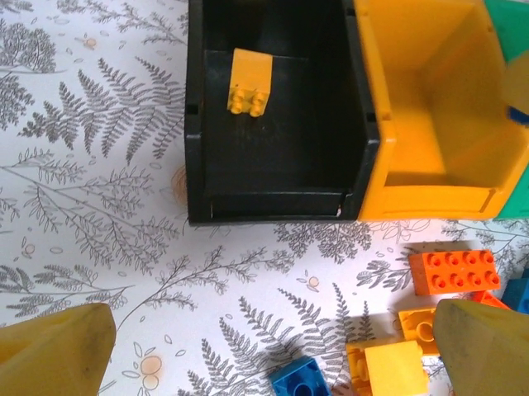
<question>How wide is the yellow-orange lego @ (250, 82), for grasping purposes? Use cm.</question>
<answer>A gripper closing on the yellow-orange lego @ (250, 82) needs an opening of about 3.1 centimetres.</answer>
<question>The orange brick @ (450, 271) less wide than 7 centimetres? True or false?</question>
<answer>True.</answer>
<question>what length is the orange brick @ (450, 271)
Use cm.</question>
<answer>The estimated length of the orange brick @ (450, 271) is 6.5 centimetres.</answer>
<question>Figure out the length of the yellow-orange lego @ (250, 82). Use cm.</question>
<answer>The object referred to as the yellow-orange lego @ (250, 82) is roughly 4.8 centimetres long.</answer>
